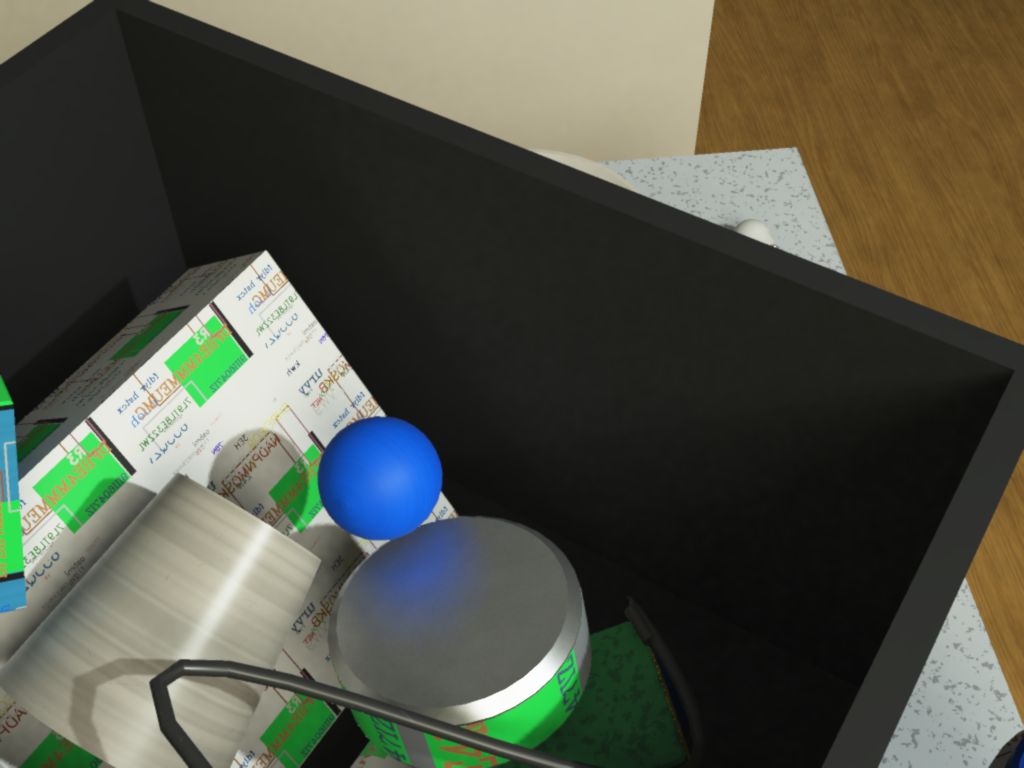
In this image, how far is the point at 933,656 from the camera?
0.580 metres

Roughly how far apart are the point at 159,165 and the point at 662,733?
349 millimetres

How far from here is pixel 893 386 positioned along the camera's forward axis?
0.433 metres

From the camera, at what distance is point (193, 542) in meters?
0.399

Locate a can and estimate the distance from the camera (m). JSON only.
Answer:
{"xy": [463, 638], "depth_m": 0.410}

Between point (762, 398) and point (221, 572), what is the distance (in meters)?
0.204

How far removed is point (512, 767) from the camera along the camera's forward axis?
16.51 inches

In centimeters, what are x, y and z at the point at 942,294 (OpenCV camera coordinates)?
(61.7, -12.8, 184.4)

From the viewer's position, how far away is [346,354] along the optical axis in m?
0.615

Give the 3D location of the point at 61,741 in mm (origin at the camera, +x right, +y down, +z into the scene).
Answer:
(-155, 123, 443)

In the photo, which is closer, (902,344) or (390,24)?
(902,344)

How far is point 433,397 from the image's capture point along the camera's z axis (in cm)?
59.8

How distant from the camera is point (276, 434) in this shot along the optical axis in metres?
0.509

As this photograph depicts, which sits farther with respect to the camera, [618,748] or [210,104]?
[210,104]

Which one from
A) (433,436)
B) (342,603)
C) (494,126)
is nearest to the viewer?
(342,603)

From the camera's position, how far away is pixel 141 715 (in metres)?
0.381

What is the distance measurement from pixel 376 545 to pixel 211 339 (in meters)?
0.113

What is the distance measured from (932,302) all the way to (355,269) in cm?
143.8
